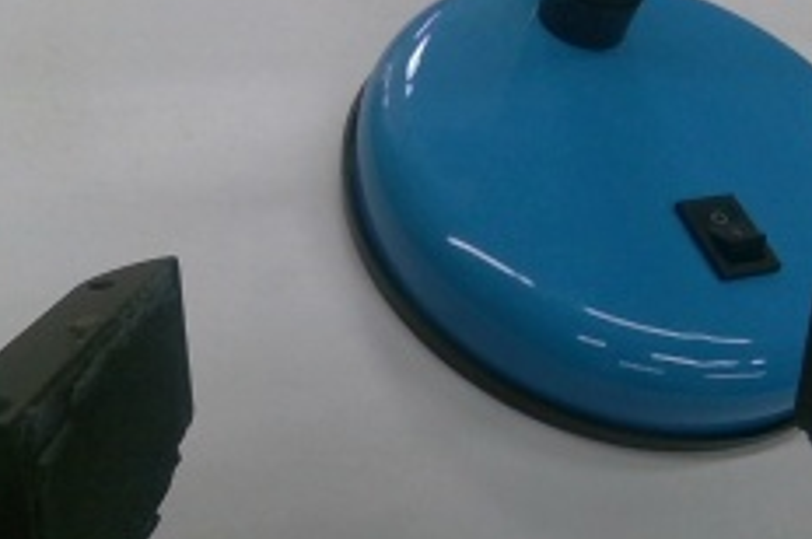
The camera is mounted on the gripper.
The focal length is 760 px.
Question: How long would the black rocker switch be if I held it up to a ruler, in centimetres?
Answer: 2.1 centimetres

